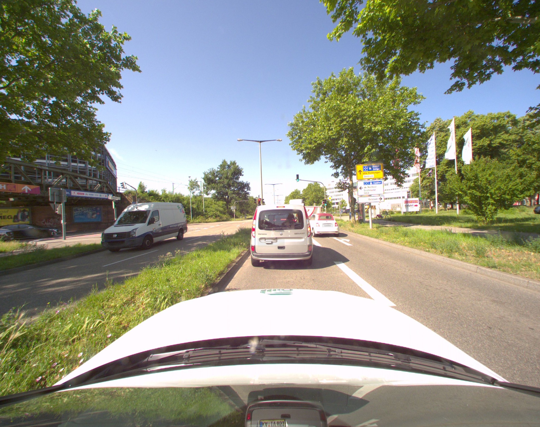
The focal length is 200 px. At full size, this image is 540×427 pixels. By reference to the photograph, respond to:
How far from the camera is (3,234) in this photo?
17998 millimetres

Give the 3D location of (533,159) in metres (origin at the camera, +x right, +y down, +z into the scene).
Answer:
(21.00, -4.21, 16.31)

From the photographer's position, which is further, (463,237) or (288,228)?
(463,237)

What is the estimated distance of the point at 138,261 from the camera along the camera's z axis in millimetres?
7481

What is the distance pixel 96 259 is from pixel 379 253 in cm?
1157

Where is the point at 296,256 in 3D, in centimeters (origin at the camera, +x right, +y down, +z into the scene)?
(60, 117, 539)

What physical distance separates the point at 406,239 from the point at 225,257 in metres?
7.64

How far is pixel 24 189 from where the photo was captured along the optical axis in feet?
77.9

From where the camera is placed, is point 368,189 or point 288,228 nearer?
point 288,228

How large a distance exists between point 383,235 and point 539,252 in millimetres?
5363

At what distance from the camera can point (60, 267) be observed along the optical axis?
24.6 feet

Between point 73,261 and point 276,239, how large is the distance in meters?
9.15

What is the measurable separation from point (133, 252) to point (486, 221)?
2028 centimetres

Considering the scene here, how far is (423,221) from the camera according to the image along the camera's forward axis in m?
18.8

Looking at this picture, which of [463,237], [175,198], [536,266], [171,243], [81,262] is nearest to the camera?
[536,266]

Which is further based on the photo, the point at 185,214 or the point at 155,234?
the point at 185,214

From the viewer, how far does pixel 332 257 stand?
268 inches

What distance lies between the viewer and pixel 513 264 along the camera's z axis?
481cm

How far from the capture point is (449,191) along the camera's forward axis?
1592 centimetres

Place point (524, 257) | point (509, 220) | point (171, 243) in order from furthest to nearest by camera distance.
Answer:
point (509, 220) → point (171, 243) → point (524, 257)

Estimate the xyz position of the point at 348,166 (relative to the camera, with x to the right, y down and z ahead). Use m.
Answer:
(7.02, -4.22, 19.07)

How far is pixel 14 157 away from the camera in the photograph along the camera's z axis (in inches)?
442

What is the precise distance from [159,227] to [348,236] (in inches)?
445
